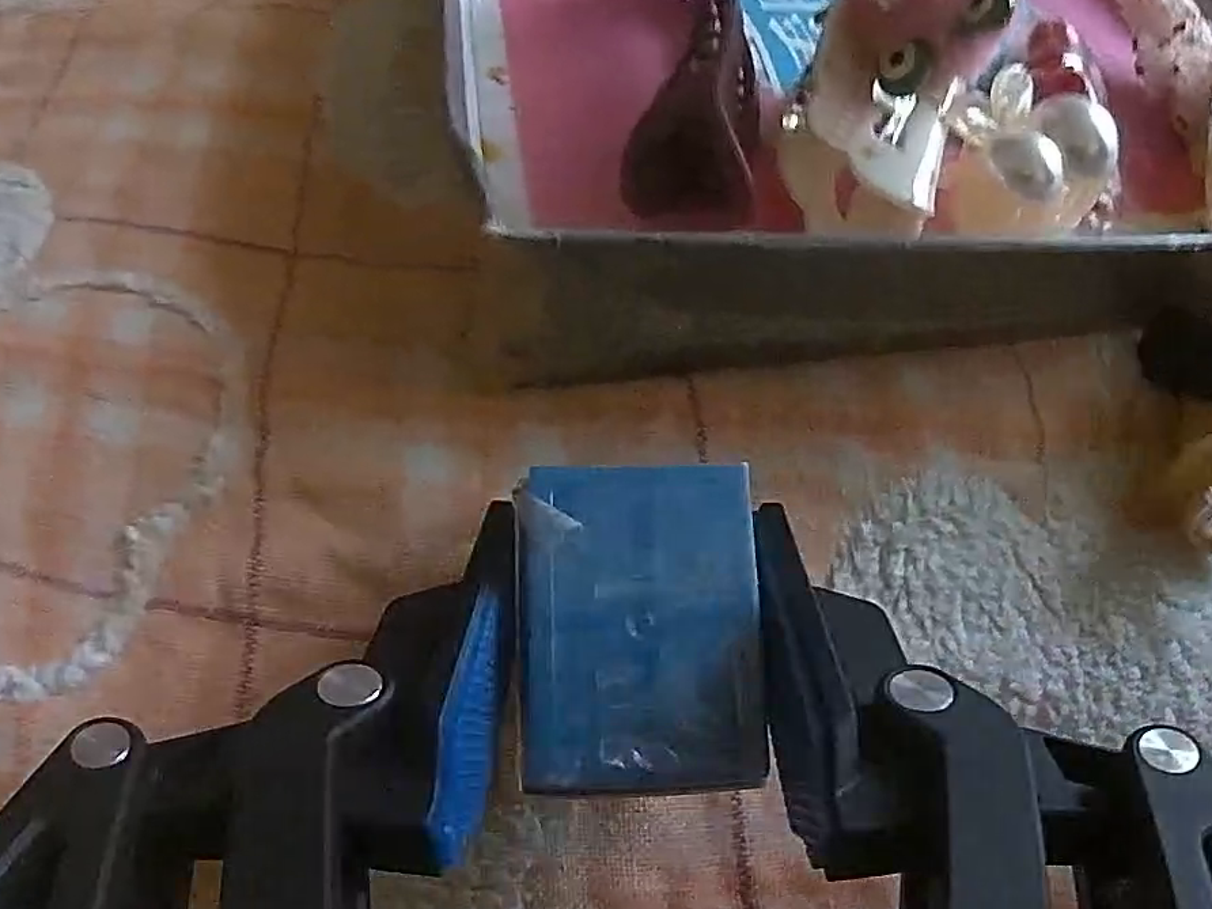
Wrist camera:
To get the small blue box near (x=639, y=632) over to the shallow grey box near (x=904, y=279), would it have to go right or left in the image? right
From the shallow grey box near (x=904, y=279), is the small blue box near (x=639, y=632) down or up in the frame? down
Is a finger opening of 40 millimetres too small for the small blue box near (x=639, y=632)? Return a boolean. False
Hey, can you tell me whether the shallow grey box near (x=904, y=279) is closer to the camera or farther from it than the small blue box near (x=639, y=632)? farther
